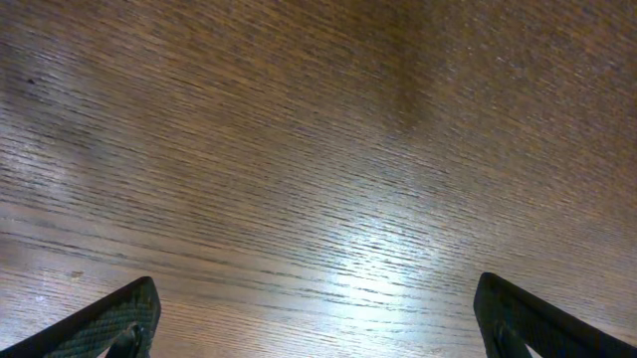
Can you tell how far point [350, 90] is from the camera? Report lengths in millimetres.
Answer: 103mm.
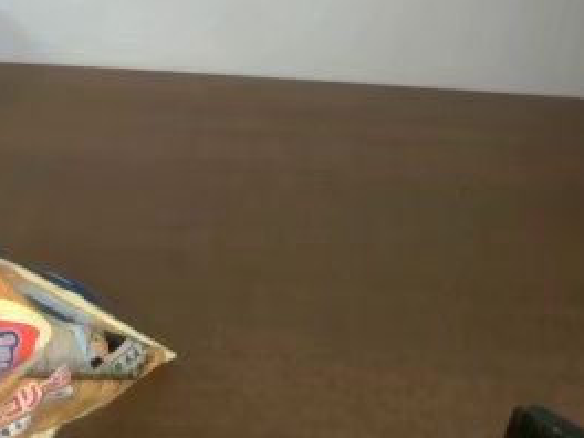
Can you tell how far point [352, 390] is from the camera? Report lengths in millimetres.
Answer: 335mm.
